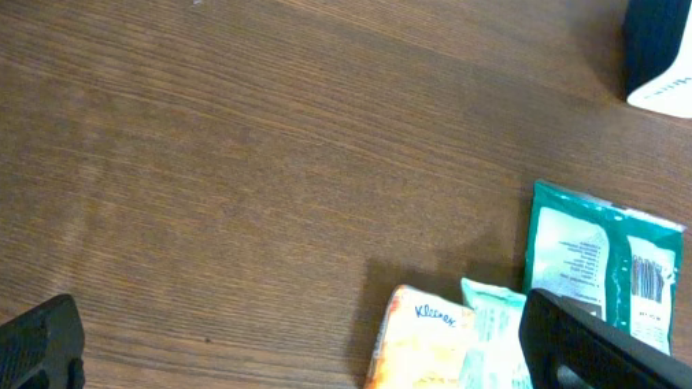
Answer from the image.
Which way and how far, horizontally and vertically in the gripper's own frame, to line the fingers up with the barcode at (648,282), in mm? You'd move 268 millimetres to the right and 164 millimetres down.
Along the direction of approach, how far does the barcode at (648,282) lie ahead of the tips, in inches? Something like 7.7 inches.
